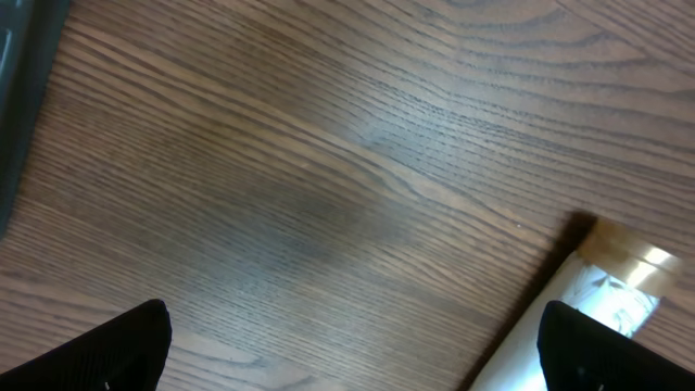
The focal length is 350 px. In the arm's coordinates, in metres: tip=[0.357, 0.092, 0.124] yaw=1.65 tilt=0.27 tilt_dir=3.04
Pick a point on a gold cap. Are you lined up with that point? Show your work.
Gold cap: pixel (614, 249)
Spot straight below the gripper: (337, 209)
Error right in the image ≈ 0.163 m
Error up in the image ≈ -0.016 m
Image right, in the arm's axes = (cos(yaw), sin(yaw)) = (cos(1.65), sin(1.65)) = (-0.079, 0.997)
Image up, in the arm's axes = (-sin(yaw), cos(yaw)) = (-0.997, -0.079)
Move = error right * image right + error up * image up = 0.163 * (-0.079, 0.997) + (-0.016) * (-0.997, -0.079) = (0.003, 0.164) m
Target = tip + move = (0.357, 0.092) + (0.003, 0.164) = (0.360, 0.256) m
Length of the move = sqrt(0.003^2 + 0.164^2) = 0.164 m
Lined up (within 0.02 m)? 0.164 >= 0.02, so no
